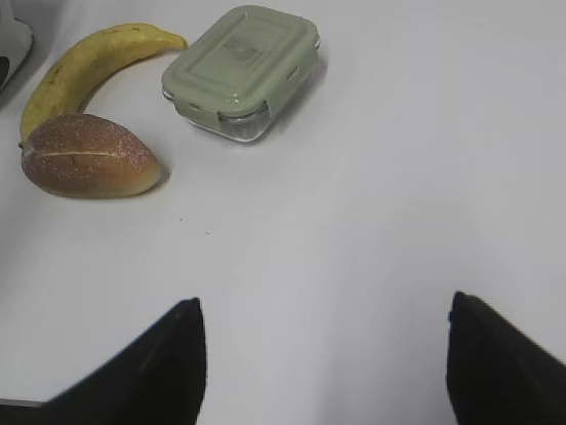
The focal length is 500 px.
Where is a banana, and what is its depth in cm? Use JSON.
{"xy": [87, 62], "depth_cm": 49.5}
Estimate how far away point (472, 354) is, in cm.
10.3
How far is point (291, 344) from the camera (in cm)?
35.3
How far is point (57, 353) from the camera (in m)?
0.357
